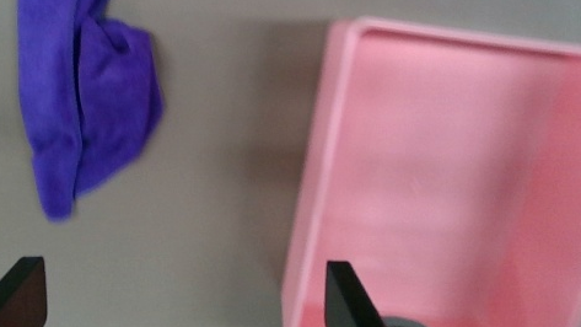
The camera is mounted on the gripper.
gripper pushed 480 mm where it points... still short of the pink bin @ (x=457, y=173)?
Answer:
Nope
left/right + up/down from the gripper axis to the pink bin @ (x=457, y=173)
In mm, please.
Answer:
243 mm to the right, then 50 mm down
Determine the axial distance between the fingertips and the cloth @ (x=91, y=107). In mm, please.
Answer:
256 mm
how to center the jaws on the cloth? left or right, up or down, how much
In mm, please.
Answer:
100 mm to the left, then 21 mm up
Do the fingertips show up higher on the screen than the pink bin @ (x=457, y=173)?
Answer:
Nope
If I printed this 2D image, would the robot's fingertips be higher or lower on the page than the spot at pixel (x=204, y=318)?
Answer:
Higher
